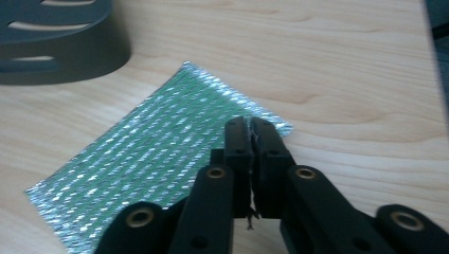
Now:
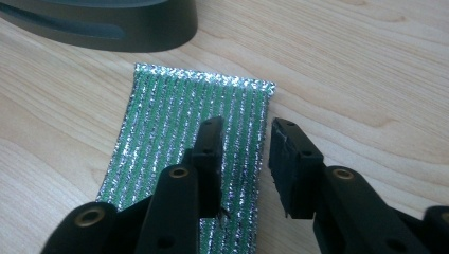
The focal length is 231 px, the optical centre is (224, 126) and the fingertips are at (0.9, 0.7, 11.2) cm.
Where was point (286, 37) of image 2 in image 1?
[212, 47]
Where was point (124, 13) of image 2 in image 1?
[61, 41]
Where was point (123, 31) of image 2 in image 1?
[59, 61]
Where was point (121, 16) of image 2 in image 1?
[58, 45]
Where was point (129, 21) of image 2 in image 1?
[67, 49]
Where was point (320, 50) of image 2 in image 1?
[243, 51]
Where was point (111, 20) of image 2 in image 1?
[48, 52]
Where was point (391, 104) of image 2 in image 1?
[310, 83]
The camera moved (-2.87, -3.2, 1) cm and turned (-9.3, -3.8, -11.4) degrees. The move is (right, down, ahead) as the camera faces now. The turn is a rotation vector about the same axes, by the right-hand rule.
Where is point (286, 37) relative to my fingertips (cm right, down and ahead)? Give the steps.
Match in image 1: (212, 47)
Lens distortion: small
With the camera's turn undone = (212, 47) rotated by (9.3, 3.8, 11.4) degrees = (248, 3)
Parallax in x = 248 − 286 = -38 px
Pixels from centre = 248 − 224 = 24 px
Depth = (focal length × move right − pixels from centre × move ahead) ÷ parallax = (231 × (-2.87) − 24 × 1) ÷ (-38) = (-662.97 − 24) ÷ (-38) = -686.97 ÷ (-38) = 18.1 cm
Right of the camera = (x − centre x) × depth ÷ focal length = (286 − 224) × 18.1 ÷ 231 = 4.9 cm
Down from the camera = (y − centre y) × depth ÷ focal length = (37 − 126) × 18.1 ÷ 231 = -7.0 cm
Offset = (right, down, depth) − fingertips = (4.9, -7.0, 18.1) − (0.9, 0.7, 11.2) = (4.0, -7.7, 6.9) cm
If I closed now, would that point be between the fingertips? no
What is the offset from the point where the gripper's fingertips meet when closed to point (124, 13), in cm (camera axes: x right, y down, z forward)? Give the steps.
Match in image 1: (61, 41)
Lens distortion: small
With the camera's turn undone = (61, 41) rotated by (9.3, 3.8, 11.4) degrees = (94, -31)
Parallax in y = -31 − 13 = -44 px
Pixels from centre = -31 − 126 = -157 px
Depth = (focal length × move down − pixels from centre × move ahead) ÷ parallax = (231 × (-3.2) − (-157) × 1) ÷ (-44) = (-739.2 − (-157)) ÷ (-44) = -582.2 ÷ (-44) = 13.2 cm
Right of the camera ≈ -5.8 cm
Down from the camera ≈ -6.6 cm
Offset = (right, down, depth) − fingertips = (-5.8, -6.6, 13.2) − (0.9, 0.7, 11.2) = (-6.7, -7.3, 2.0) cm
If I closed now, would that point be between the fingertips? no
